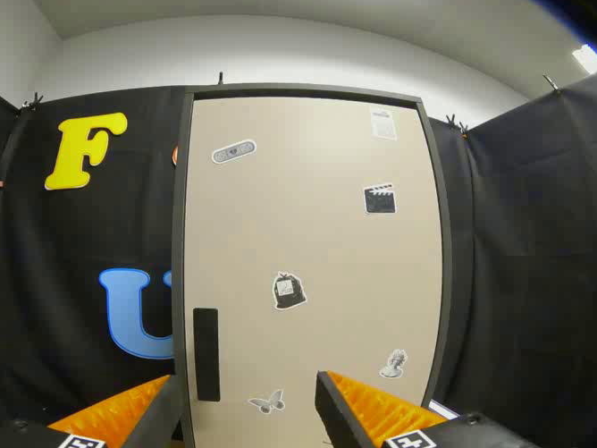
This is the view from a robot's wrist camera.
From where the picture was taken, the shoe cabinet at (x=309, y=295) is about 0.347 m away.
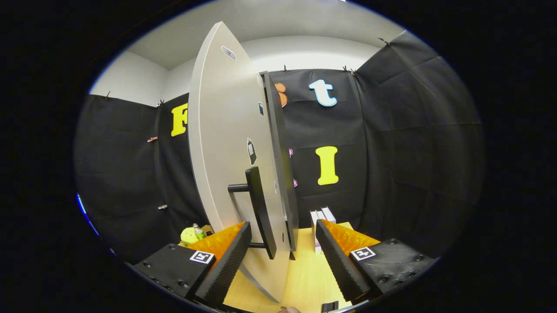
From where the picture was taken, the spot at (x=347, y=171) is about 1.149 m away.
